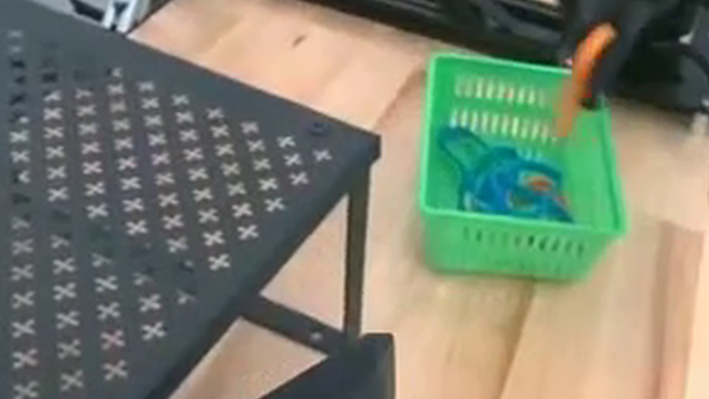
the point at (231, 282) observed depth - 26.3 centimeters
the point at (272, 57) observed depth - 59.8 centimeters
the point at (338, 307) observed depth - 43.1 centimeters
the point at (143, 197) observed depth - 29.0 centimeters
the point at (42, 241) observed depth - 27.3 centimeters
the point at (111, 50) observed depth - 35.3 centimeters
